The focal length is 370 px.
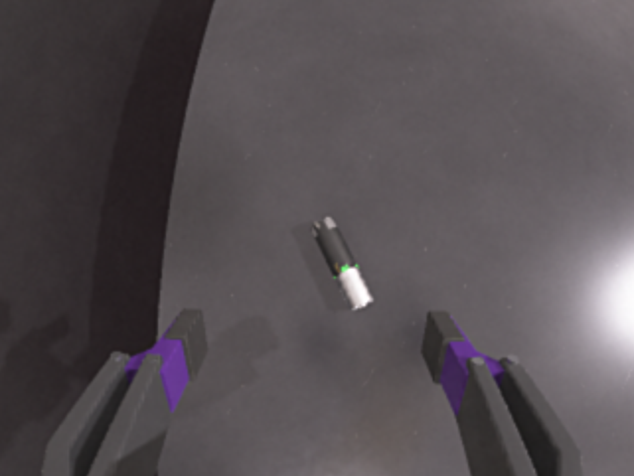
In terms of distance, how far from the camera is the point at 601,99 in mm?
246

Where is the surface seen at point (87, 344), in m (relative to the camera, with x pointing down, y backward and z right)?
(0.191, -0.586, -0.432)

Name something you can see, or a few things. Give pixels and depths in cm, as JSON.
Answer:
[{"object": "battery", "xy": [340, 263], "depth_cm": 24.8}]

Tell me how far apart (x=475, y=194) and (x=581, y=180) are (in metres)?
0.094

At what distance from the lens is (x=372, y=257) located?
26.3 centimetres

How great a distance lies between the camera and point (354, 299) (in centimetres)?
24.1

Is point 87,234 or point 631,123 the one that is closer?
point 631,123

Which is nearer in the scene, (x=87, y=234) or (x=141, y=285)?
(x=87, y=234)

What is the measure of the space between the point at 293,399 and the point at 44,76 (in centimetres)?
63.5

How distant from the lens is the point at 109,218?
663 millimetres

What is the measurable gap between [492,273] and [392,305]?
0.076 meters

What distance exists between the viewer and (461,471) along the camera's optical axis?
0.704 feet

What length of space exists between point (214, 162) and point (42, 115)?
1.413ft

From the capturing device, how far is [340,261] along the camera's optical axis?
0.248 metres

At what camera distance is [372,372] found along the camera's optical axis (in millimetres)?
245

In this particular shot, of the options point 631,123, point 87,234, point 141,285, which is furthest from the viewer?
point 141,285

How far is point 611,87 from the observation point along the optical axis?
24.6 centimetres

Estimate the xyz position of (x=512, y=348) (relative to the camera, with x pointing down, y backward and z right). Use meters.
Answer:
(0.074, -0.227, 0.138)
